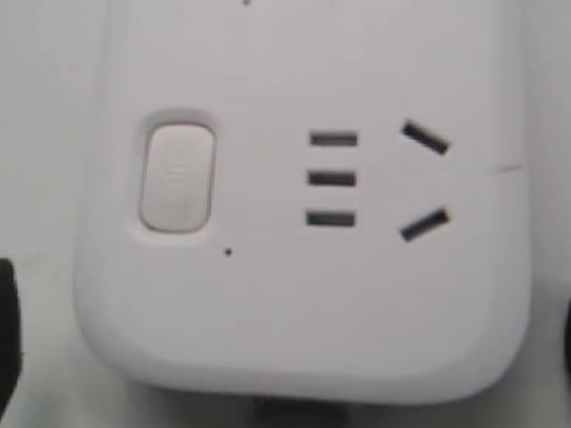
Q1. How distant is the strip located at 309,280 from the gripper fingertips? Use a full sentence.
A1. From the end effector fingertips to the strip located at 309,280 it is 1.5 centimetres.

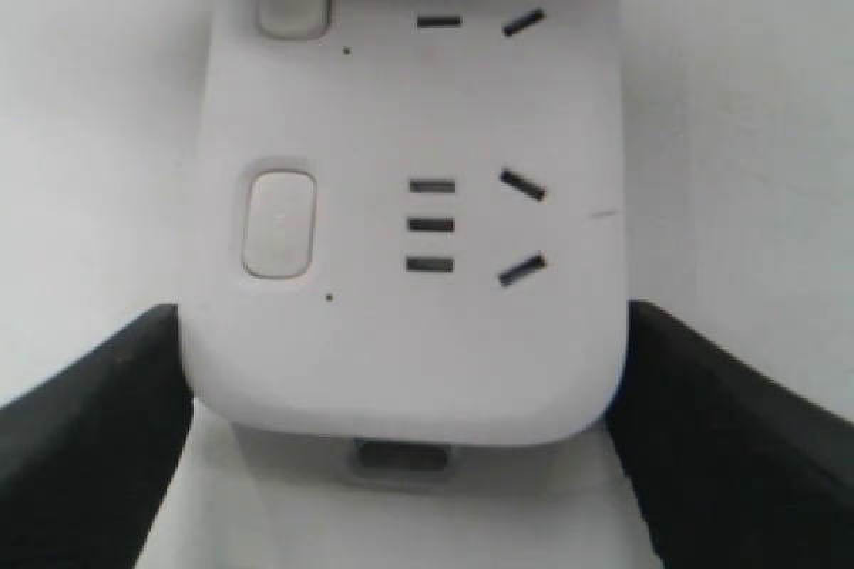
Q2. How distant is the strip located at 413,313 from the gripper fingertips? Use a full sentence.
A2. From the end effector fingertips to the strip located at 413,313 it is 1.8 centimetres.

